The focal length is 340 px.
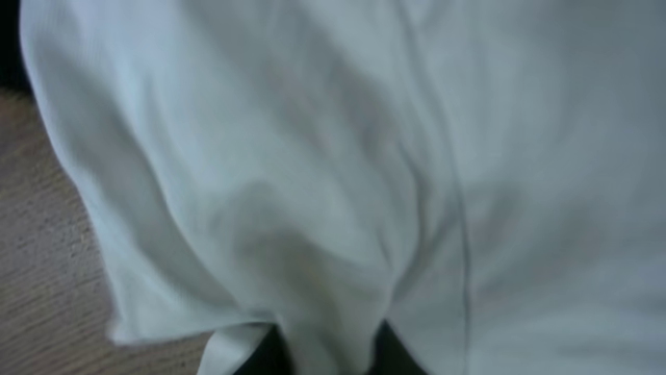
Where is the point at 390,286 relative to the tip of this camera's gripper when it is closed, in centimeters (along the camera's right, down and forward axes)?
(2.0, -0.2, 1.6)

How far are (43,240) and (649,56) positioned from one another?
0.665 ft

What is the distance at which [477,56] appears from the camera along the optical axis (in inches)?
4.24

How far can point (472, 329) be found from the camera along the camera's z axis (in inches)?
4.46

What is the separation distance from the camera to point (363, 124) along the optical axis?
4.38 inches

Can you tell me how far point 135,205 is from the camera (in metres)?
0.11

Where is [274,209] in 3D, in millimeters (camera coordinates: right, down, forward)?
(-18, 8, 110)

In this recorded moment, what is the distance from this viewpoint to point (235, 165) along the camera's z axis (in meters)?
0.11

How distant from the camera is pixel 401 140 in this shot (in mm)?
111

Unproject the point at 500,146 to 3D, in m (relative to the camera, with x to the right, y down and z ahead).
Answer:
(0.056, -0.013, 0.111)

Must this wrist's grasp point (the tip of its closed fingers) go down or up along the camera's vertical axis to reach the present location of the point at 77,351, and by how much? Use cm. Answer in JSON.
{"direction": "down", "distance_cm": 2.0}

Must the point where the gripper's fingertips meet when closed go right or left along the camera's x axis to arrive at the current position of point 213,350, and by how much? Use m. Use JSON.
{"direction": "left", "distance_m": 0.037}

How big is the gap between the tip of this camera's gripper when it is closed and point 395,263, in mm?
29

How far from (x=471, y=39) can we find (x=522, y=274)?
0.260 feet

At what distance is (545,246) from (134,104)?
14.4 cm

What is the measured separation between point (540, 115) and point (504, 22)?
0.105ft

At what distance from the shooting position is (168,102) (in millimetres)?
109

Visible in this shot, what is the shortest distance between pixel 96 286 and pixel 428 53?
5.18 inches

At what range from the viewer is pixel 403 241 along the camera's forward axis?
0.11 m

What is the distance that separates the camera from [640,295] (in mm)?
112

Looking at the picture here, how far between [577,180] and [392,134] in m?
0.06

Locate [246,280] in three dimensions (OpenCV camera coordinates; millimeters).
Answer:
(-27, 30, 108)
